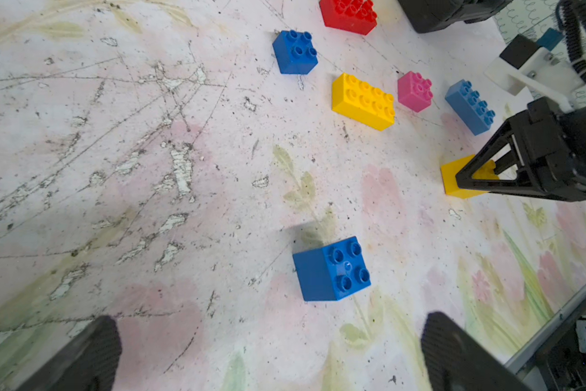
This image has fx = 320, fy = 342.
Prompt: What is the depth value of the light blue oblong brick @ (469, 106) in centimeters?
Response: about 41.0 cm

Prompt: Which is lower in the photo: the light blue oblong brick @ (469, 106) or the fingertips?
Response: the fingertips

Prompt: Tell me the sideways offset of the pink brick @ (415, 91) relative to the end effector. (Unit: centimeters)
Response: right 16.2 cm

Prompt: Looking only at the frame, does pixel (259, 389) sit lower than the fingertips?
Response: yes

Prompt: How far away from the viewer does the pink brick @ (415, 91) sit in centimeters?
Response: about 35.8 cm

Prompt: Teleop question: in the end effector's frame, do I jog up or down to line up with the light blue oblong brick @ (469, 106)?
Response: down

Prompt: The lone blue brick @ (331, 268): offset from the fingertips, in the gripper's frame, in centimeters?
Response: right 3.9 cm, down 6.7 cm and forward 8.9 cm

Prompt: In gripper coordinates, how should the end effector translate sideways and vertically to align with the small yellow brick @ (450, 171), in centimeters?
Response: right 19.9 cm and down 9.1 cm

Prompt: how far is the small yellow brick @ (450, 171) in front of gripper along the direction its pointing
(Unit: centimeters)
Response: about 24.6 cm

